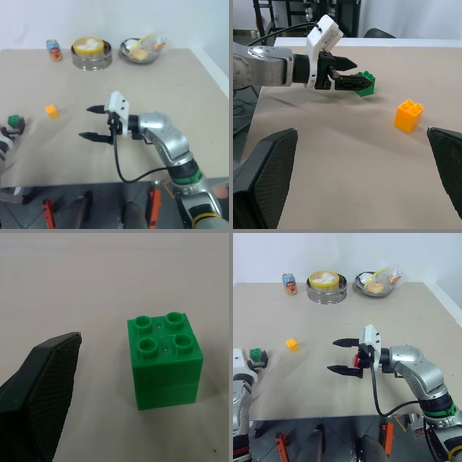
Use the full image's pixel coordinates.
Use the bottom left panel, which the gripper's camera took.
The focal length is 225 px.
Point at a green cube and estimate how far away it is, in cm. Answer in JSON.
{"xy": [163, 359], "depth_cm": 10.0}
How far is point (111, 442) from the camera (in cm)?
10.7
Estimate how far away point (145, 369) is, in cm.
9.9
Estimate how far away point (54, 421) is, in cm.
6.9
